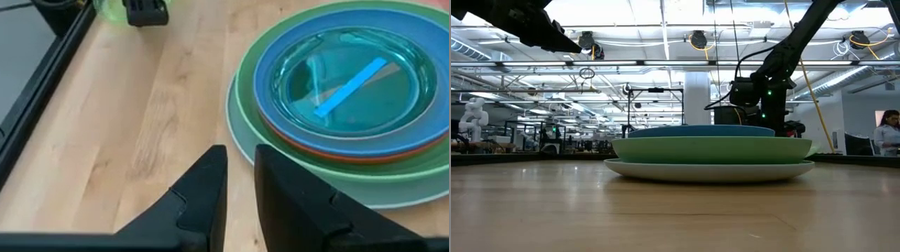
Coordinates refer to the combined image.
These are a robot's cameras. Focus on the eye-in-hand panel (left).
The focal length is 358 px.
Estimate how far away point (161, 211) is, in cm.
6.7
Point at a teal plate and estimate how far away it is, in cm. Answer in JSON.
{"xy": [351, 85], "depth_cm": 36.9}
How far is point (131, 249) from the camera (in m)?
0.035
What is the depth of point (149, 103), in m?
0.455
